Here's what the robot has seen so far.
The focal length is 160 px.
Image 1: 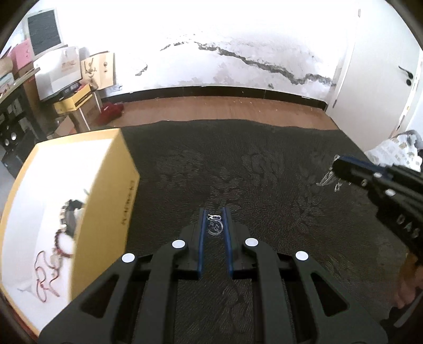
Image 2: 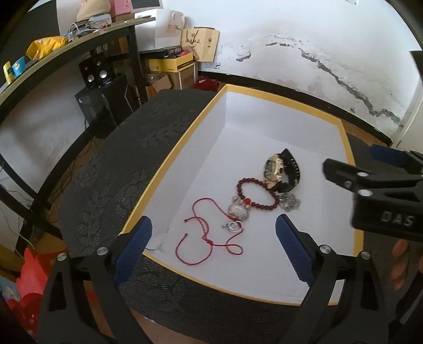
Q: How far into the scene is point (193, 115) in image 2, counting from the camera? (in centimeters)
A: 40.0 centimetres
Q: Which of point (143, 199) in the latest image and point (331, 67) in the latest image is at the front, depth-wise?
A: point (143, 199) in the latest image
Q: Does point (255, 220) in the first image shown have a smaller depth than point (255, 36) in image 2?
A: yes
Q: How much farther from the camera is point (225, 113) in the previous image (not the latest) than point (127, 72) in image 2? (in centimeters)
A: 43.2 centimetres
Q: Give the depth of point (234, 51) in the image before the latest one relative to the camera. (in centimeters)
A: 109.4 centimetres
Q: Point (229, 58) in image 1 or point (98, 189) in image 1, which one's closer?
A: point (98, 189) in image 1
